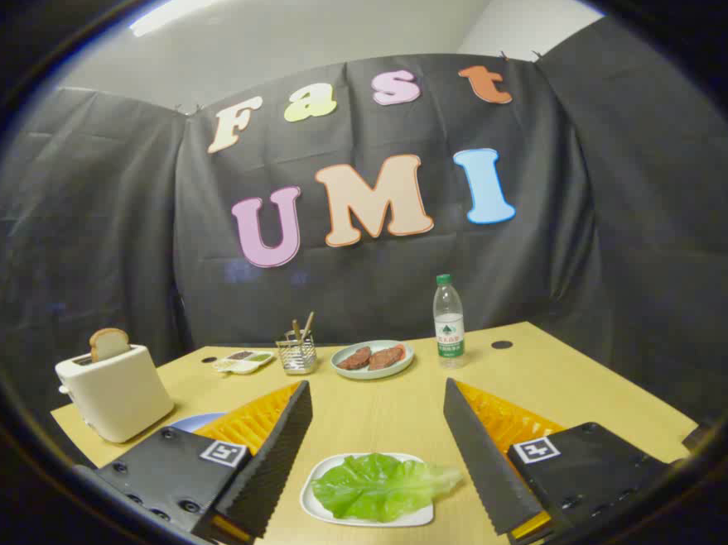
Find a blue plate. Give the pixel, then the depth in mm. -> (199, 421), 346 mm
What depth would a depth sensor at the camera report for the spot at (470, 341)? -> Approximately 687 mm
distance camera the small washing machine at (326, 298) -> Small washing machine not found
